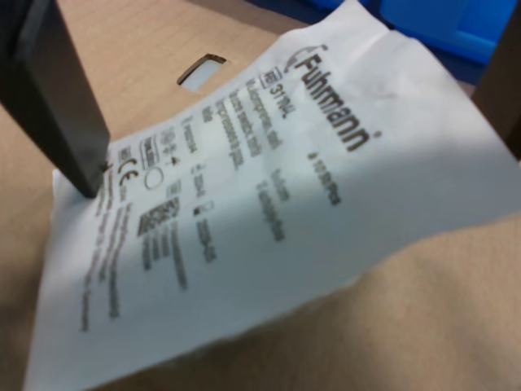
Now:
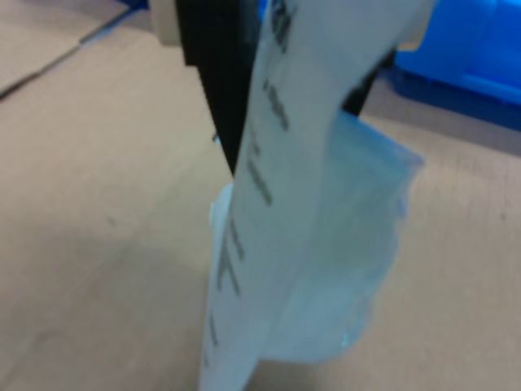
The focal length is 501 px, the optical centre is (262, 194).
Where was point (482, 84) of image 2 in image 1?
[475, 35]
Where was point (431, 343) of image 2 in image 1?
[412, 295]
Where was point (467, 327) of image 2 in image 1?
[453, 280]
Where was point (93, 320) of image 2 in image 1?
[12, 249]
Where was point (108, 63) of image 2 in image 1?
out of view
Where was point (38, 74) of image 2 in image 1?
out of view
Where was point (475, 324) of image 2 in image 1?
[461, 278]
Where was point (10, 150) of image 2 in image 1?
out of view
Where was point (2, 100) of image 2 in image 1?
out of view
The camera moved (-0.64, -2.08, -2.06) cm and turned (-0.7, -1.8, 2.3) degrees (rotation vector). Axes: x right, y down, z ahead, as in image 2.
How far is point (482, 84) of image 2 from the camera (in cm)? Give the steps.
Same point in image 1: (475, 35)
Lens distortion: small
Corrected for the turn = (475, 35) rotated by (0.7, 1.8, -2.3) degrees = (488, 17)
Parallax in y = 17 - 84 = -67 px
Pixels from centre = 17 - 194 = -177 px
Depth = (focal length * move down - pixels from centre * move ahead) / parallax = (501 * (-2.08) - (-177) * (-2.06)) / (-67) = (-1042.08 - 364.62) / (-67) = -1406.7 / (-67) = 21.0 cm
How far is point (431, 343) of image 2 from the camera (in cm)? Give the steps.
Same point in image 1: (412, 295)
Lens distortion: small
Corrected for the turn = (412, 295) rotated by (0.7, 1.8, -2.3) degrees = (433, 283)
Parallax in y = 283 - 343 = -60 px
Pixels from centre = 283 - 194 = 89 px
Depth = (focal length * move down - pixels from centre * move ahead) / parallax = (501 * (-2.08) - 89 * (-2.06)) / (-60) = (-1042.08 - (-183.34)) / (-60) = -858.74 / (-60) = 14.3 cm
